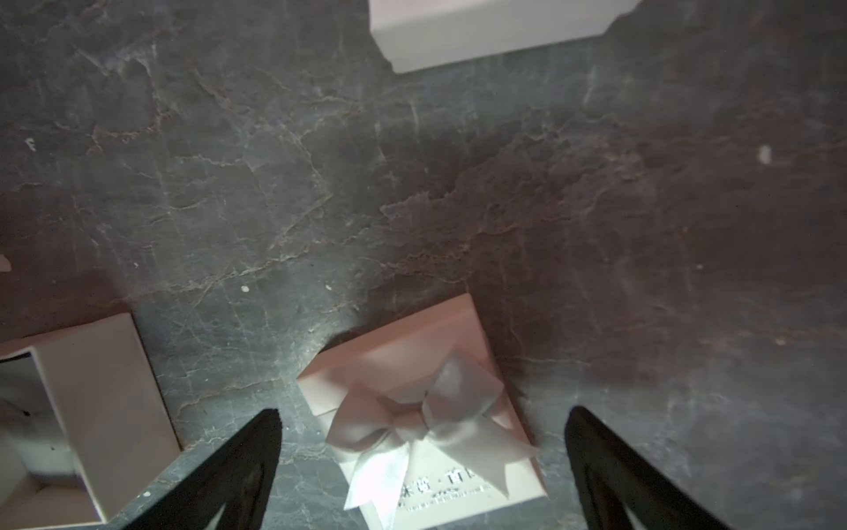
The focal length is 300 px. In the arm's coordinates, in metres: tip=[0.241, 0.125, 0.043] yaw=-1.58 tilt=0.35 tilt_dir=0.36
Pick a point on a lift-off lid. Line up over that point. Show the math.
Lift-off lid: pixel (403, 348)
Where the gripper would land: (424, 407)
Offset right in the image ≈ -0.008 m
Offset up in the image ≈ 0.018 m
Image right, in the arm's axes = (cos(yaw), sin(yaw)) = (cos(-1.58), sin(-1.58)) = (-0.009, -1.000)
Image up, in the arm's axes = (-sin(yaw), cos(yaw)) = (1.000, -0.009)
Move = offset right · image right + offset up · image up = -0.008 · (-0.009, -1.000) + 0.018 · (1.000, -0.009) = (0.018, 0.008) m
Goal = tip + move = (0.241, 0.125) + (0.018, 0.008) = (0.259, 0.133) m
Length of the move = √(0.018² + 0.008²) = 0.01970 m
Already lined up (within 0.02 m)? 0.01970 < 0.02, so yes
